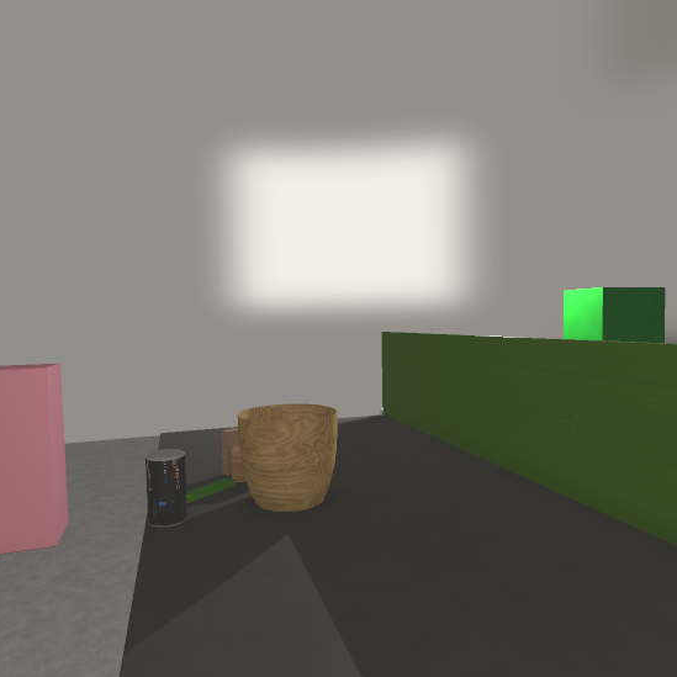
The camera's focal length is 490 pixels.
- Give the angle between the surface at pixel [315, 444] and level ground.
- about 87°
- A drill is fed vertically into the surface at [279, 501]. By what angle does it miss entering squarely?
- about 70°
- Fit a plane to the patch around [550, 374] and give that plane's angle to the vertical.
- about 0°
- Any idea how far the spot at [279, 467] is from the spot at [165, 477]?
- about 193 mm
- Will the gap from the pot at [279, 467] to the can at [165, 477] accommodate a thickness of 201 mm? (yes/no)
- no
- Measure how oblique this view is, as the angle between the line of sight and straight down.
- about 88°
